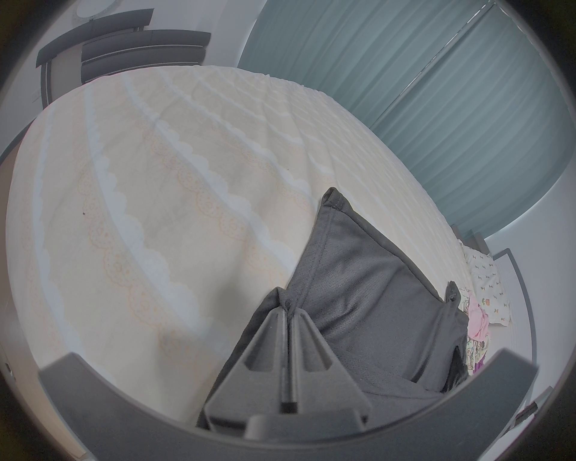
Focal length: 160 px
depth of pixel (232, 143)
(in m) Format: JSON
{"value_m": 0.16}

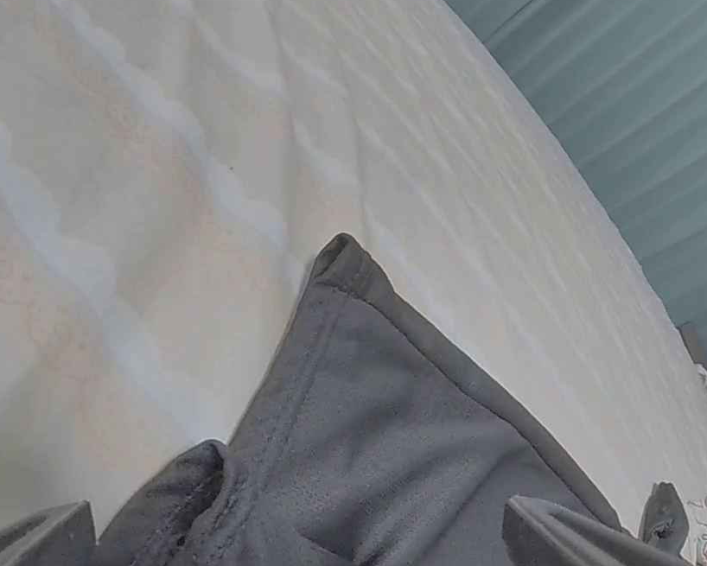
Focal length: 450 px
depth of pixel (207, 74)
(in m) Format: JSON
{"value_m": 0.20}

